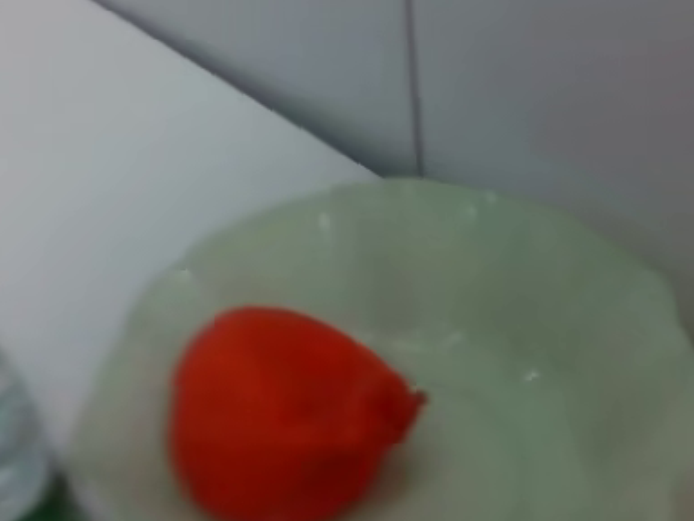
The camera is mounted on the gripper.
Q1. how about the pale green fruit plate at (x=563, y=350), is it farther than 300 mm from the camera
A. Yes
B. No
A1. A

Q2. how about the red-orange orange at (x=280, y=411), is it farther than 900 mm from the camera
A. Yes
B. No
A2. B

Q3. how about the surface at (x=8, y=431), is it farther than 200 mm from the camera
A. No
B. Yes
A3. B

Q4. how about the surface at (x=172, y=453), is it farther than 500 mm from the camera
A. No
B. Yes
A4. A

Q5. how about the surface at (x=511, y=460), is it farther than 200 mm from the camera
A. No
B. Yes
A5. B

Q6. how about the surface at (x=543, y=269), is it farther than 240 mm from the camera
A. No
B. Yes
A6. B

